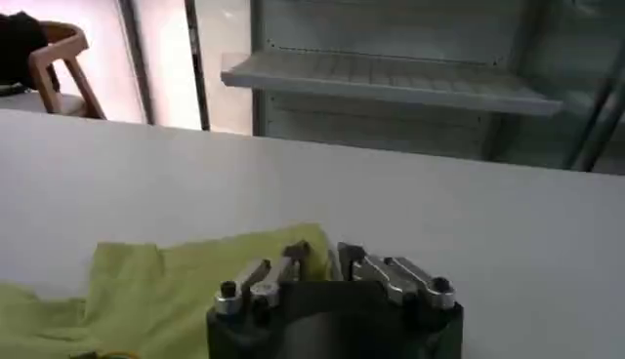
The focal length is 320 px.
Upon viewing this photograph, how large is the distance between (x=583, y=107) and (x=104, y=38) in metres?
1.966

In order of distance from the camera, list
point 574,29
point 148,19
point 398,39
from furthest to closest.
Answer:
point 148,19 > point 398,39 > point 574,29

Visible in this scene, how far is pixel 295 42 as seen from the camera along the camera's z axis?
119.7 cm

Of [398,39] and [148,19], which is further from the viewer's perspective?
[148,19]

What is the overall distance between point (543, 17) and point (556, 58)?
0.186m

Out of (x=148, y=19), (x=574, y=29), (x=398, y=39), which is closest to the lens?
(x=574, y=29)

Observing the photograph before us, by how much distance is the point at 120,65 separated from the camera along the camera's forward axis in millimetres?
1661

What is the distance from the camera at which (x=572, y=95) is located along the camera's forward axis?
0.787m

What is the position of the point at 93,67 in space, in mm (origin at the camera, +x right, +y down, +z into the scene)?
(-1188, -627, 1702)

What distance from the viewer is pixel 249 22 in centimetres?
113.9

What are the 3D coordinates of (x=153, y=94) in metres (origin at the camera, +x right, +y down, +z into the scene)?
(-0.859, -0.483, 1.697)

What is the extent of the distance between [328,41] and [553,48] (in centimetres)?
69.3

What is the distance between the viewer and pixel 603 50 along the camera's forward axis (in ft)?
2.337

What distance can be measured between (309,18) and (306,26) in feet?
0.103

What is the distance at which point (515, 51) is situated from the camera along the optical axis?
3.523ft

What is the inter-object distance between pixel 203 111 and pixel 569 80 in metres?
0.959

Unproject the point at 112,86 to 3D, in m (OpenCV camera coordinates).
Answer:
(-1.106, -0.539, 1.740)

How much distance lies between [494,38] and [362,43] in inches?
17.54

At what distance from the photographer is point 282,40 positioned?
3.947ft

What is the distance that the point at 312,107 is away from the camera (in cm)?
129.2

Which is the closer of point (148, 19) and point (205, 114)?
point (205, 114)

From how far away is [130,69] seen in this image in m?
1.652
